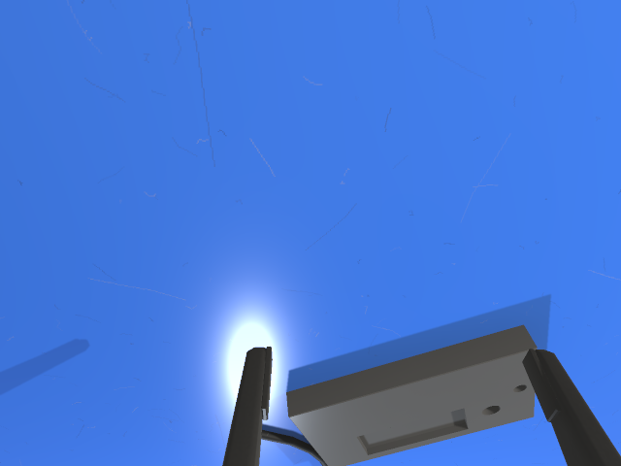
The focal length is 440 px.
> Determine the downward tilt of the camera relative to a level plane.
About 48°.
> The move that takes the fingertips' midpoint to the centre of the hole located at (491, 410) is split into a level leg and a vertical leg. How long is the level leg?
About 21.0 cm.
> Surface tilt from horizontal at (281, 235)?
About 0°.
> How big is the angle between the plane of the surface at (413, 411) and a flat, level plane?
About 0°.
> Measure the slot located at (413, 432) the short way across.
About 3.3 cm.
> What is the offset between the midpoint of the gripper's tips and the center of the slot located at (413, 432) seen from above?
About 20.9 cm.
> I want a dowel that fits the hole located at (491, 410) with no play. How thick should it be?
About 1.2 cm.
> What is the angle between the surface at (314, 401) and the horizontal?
About 90°.
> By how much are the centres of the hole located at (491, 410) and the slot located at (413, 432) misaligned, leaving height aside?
About 5.3 cm.
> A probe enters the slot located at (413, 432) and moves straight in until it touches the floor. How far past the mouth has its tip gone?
About 0.5 cm.
